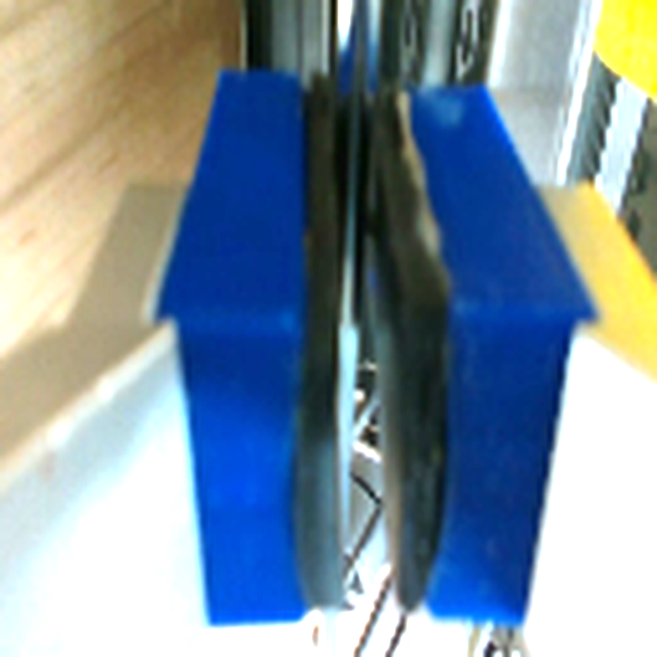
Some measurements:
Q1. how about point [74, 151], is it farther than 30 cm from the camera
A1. no

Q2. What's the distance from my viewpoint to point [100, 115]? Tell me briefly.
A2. 15.4 cm or so.

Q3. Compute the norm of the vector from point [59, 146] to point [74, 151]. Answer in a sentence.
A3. It's about 0.4 cm.

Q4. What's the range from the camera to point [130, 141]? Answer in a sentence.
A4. The depth is 16.3 cm.

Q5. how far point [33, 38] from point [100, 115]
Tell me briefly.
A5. Roughly 2.0 cm.

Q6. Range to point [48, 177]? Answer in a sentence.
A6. It's 14.9 cm away.

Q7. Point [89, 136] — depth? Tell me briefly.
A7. About 15.4 cm from the camera.

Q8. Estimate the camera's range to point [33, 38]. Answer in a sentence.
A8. I'd say 13.8 cm.

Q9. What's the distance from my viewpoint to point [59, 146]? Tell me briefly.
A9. 14.9 cm.

